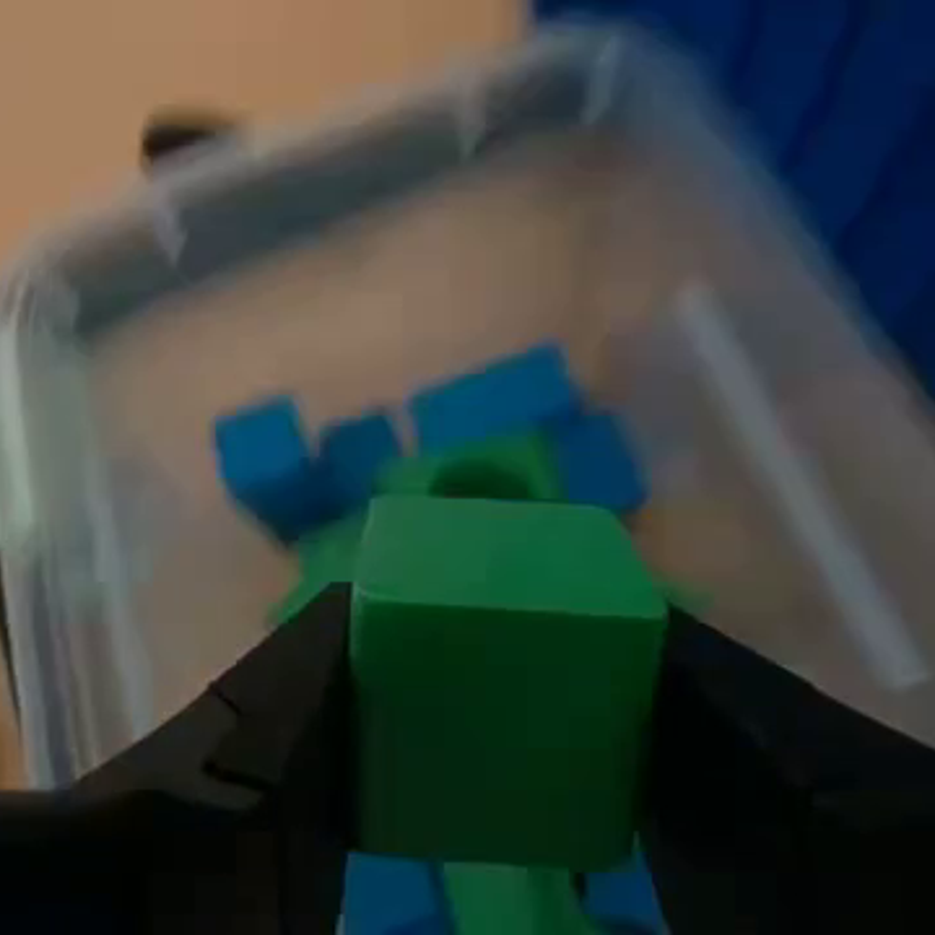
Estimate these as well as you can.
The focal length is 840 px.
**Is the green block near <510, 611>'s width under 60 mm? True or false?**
true

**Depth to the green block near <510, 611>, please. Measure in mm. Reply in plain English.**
Maybe 80 mm.

